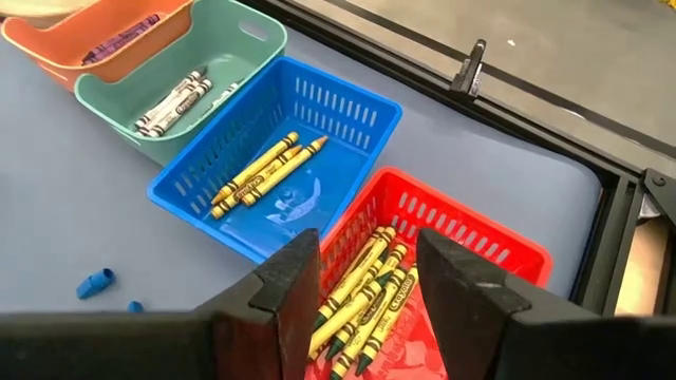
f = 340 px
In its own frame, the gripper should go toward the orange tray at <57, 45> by 26.7 cm left and 6.9 cm up.
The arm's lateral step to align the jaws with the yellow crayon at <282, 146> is 5.6 cm left.
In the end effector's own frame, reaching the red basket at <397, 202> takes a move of 3.1 cm right, 3.6 cm down and 12.1 cm forward.
